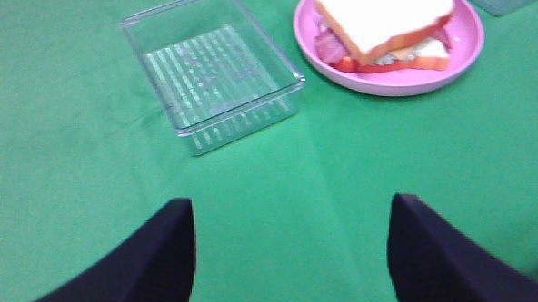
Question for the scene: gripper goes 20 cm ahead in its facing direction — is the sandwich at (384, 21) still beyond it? Yes
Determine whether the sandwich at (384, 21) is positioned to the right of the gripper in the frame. Yes
